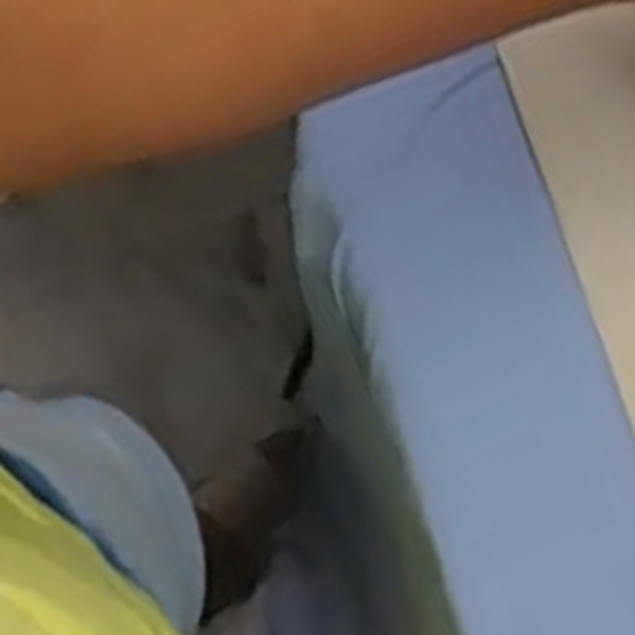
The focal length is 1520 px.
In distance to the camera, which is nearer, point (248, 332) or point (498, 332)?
point (498, 332)

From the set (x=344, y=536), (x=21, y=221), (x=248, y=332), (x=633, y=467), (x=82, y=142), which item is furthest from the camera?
(x=248, y=332)

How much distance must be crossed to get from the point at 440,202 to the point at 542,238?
0.111 feet

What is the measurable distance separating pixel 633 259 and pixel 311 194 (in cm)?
10.2

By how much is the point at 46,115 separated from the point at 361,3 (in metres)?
0.075

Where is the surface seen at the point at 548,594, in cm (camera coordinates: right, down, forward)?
(6.9, 8.2, 45.7)

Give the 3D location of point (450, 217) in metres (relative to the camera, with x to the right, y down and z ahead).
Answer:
(0.041, -0.031, 0.472)

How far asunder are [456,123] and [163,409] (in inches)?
41.90

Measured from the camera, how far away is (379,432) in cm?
47.5

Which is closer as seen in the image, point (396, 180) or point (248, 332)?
point (396, 180)

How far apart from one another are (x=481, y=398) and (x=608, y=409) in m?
0.039

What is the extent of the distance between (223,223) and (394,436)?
0.953m

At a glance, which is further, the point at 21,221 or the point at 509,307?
the point at 21,221

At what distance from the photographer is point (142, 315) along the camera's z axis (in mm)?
1454

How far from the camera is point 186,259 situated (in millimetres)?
1428

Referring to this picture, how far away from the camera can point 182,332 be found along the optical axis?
58.03 inches

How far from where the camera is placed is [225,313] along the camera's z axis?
1.477 meters

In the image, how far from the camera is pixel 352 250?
1.545 ft

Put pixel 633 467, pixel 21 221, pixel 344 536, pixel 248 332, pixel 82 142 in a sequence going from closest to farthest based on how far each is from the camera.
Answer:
pixel 82 142 → pixel 633 467 → pixel 344 536 → pixel 21 221 → pixel 248 332

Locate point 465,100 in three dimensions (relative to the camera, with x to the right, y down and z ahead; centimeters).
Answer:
(4.6, -6.7, 47.0)

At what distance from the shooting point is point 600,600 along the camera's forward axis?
456 mm

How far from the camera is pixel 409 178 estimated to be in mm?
471

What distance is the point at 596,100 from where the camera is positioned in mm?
466
